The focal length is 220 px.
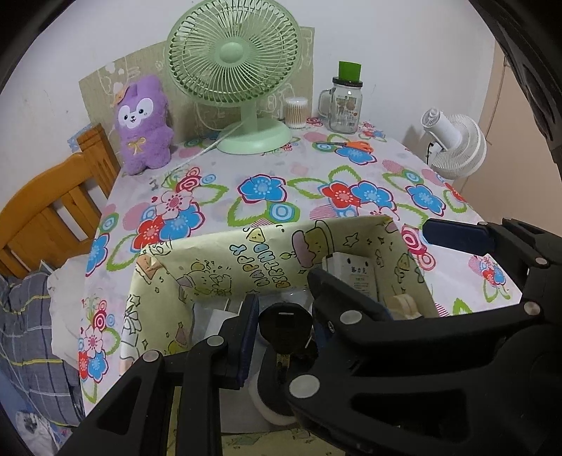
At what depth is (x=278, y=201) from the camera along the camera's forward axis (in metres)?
0.310

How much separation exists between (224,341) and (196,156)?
43.4 cm

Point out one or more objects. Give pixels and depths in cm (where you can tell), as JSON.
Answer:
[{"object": "box", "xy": [246, 260], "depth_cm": 15.8}, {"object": "glass jar", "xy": [346, 105]}, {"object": "black-headed key", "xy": [284, 317], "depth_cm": 11.6}, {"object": "purple plush toy", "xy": [144, 126], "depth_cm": 32.6}, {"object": "wooden chair", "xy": [52, 210]}, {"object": "white fan", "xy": [453, 144], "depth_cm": 53.6}]

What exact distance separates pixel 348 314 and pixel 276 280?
12.2 centimetres

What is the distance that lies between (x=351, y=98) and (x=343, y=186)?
25.8cm

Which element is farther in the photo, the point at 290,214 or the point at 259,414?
the point at 290,214

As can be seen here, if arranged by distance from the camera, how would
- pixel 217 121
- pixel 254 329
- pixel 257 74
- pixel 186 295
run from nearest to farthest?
pixel 254 329, pixel 186 295, pixel 257 74, pixel 217 121

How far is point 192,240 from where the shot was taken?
5.59 inches

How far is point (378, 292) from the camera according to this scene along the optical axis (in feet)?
0.539

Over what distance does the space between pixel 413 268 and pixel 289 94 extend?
0.554m

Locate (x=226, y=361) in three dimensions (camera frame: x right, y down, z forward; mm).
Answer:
(-21, 43, 71)

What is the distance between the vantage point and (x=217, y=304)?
0.195 metres

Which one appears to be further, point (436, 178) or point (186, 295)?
point (436, 178)

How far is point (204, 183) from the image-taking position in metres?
0.346

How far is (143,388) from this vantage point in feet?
0.160

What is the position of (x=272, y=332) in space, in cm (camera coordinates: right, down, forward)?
(-0.6, 5.0, 11.7)

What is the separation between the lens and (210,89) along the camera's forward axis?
0.263 meters

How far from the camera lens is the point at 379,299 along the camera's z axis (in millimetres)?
163
